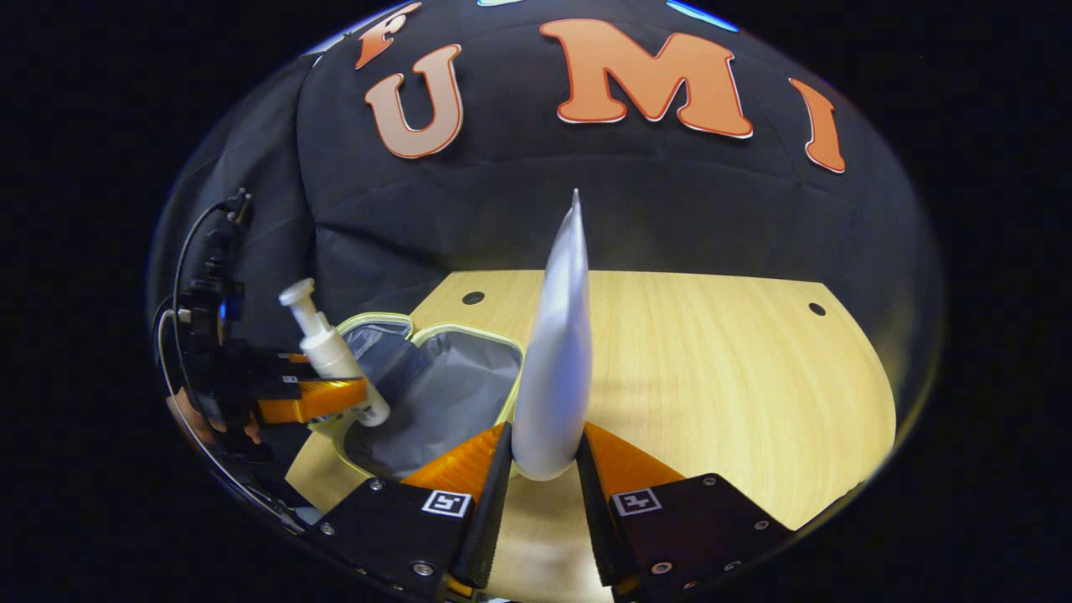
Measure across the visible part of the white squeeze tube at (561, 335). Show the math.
Real size ≈ 2.3 cm
Opposite edges: (532, 331), (591, 340)
Size in pixels = √((591 - 532)² + (340 - 331)²) = 60 px
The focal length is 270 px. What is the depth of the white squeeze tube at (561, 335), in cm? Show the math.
Depth = focal length · real size / size in pixels = 270 · 2.3 / 60 = 10.3 cm
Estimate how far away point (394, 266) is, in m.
0.656
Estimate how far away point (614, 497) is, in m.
0.065
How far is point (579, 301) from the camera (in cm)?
9.6
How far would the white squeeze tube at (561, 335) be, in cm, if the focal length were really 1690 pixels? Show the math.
Depth = focal length · real size / size in pixels = 1690 · 2.3 / 60 = 64.8 cm
